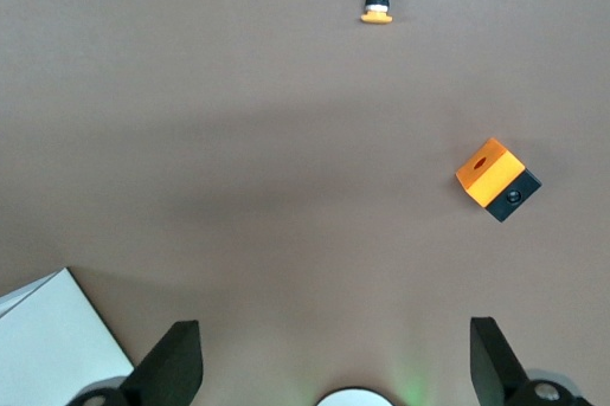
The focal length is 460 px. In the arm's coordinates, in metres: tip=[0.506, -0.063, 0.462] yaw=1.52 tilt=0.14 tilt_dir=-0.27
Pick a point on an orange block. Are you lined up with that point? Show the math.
Orange block: at (496, 179)
Going straight down, the gripper lands at: (365, 116)
Gap right in the picture ~ 0.163 m
Gap up in the picture ~ -0.067 m
Picture right, in the arm's axes = (cos(yaw), sin(yaw)) = (cos(1.52), sin(1.52)) = (0.051, 0.999)
Picture up, in the arm's axes = (-sin(yaw), cos(yaw)) = (-0.999, 0.051)
Move = gap right * picture right + gap up * picture up = 0.163 * (0.051, 0.999) + (-0.067) * (-0.999, 0.051) = (0.075, 0.159) m
Target = tip + move = (0.506, -0.063) + (0.075, 0.159) = (0.581, 0.096) m
Distance to move = sqrt(0.075**2 + 0.159**2) = 0.176 m
Lined up (within 0.02 m)? 0.176 >= 0.02, so no
